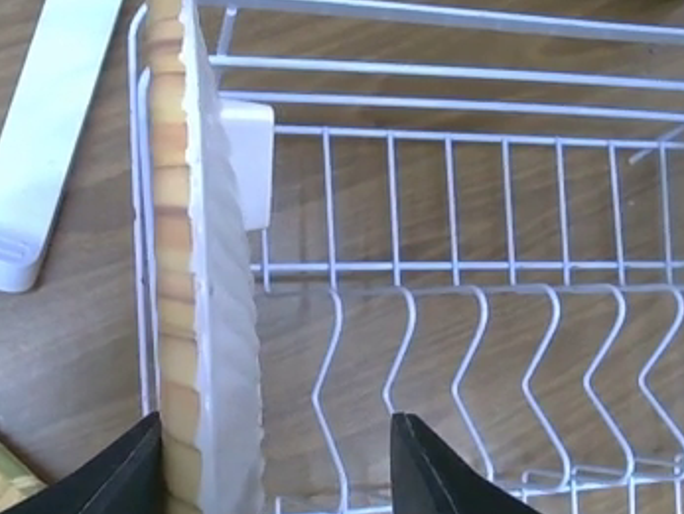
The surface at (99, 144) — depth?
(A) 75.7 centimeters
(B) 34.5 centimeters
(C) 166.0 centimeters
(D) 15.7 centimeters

(B)

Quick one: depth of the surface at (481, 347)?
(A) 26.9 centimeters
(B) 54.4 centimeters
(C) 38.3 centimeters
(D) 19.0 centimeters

(C)

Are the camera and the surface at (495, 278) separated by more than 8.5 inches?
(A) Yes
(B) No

(A)

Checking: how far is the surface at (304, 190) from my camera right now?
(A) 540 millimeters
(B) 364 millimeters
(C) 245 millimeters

(B)

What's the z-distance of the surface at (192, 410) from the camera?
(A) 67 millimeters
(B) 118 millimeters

(B)

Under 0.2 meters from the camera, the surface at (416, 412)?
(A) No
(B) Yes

(A)

